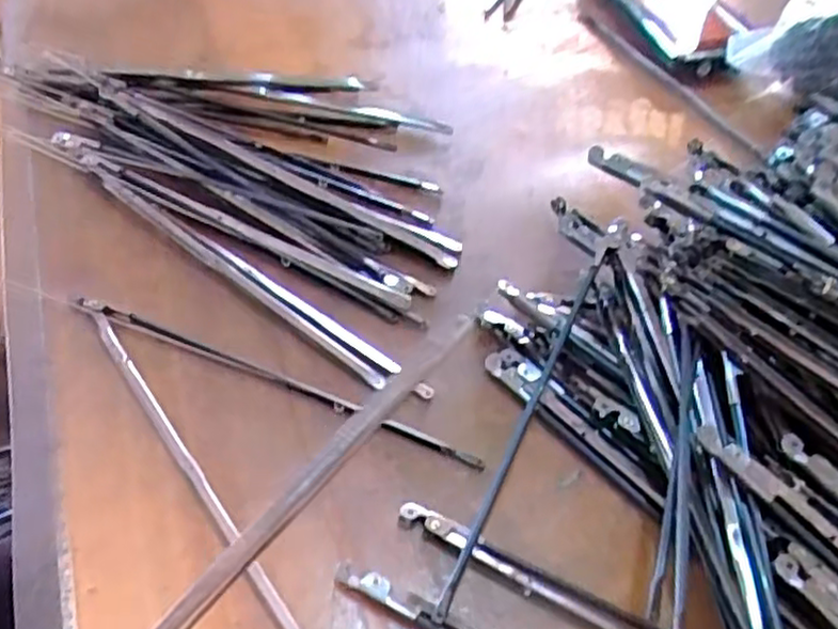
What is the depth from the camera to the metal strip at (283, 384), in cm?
27.7
